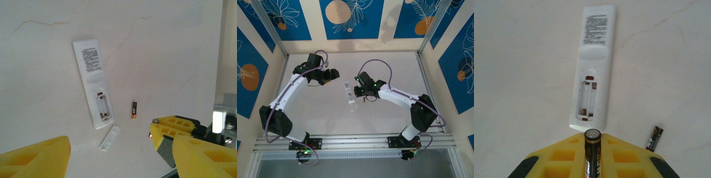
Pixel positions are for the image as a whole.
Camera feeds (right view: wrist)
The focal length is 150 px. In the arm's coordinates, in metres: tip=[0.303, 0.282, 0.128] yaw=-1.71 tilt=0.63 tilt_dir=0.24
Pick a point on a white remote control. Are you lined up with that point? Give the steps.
White remote control: pixel (593, 56)
Where the gripper would land, going straight down: (593, 141)
Offset right in the image ≈ -0.026 m
Offset up in the image ≈ 0.090 m
Image right, in the arm's axes = (cos(yaw), sin(yaw)) = (cos(-1.71), sin(-1.71)) = (-0.139, -0.990)
Image up, in the arm's axes = (-sin(yaw), cos(yaw)) = (0.990, -0.139)
Move = offset right · image right + offset up · image up = -0.026 · (-0.139, -0.990) + 0.090 · (0.990, -0.139) = (0.093, 0.013) m
Goal = tip + move = (0.303, 0.282) + (0.093, 0.013) = (0.396, 0.295) m
Distance to move = √(0.093² + 0.013²) = 0.094 m
Lined up (within 0.02 m)? 0.094 ≥ 0.02, so no
